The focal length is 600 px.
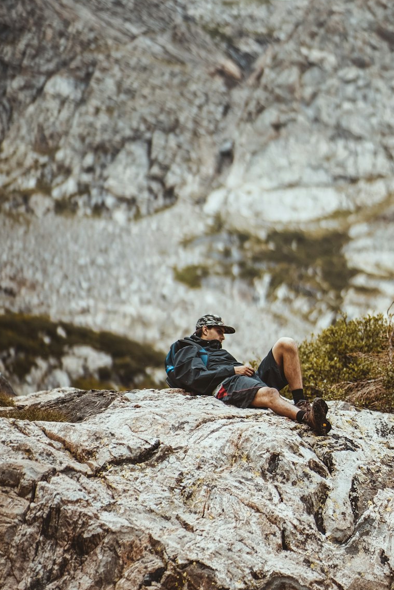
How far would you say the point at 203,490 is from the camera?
9315 mm

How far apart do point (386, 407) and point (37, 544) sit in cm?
788

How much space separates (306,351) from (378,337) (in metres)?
2.37

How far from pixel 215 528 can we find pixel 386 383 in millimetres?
6429

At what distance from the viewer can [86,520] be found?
8.50 meters

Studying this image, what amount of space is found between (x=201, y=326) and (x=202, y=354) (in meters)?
0.63

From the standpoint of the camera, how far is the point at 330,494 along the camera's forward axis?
382 inches

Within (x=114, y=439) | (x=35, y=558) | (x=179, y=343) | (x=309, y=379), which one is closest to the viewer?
(x=35, y=558)

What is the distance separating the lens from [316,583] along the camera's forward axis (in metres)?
8.33

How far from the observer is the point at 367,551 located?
8995 millimetres

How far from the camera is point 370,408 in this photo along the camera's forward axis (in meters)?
13.5

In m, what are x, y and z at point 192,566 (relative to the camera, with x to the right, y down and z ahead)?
(-0.05, 3.65, 8.27)

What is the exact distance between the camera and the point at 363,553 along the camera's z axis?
897cm

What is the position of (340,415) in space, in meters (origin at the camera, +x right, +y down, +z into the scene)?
(2.85, 2.40, 12.00)

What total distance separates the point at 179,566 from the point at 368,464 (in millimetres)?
3886

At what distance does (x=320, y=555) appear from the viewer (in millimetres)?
8800

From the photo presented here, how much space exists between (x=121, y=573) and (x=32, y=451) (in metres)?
2.27

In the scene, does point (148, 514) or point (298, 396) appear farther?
point (298, 396)

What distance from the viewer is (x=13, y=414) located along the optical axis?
37.1 feet

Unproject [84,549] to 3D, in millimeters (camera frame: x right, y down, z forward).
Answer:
(-1513, 3452, 8393)

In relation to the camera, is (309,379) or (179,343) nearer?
(179,343)

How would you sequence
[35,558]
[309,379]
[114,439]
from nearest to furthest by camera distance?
1. [35,558]
2. [114,439]
3. [309,379]

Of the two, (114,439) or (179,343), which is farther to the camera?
(179,343)
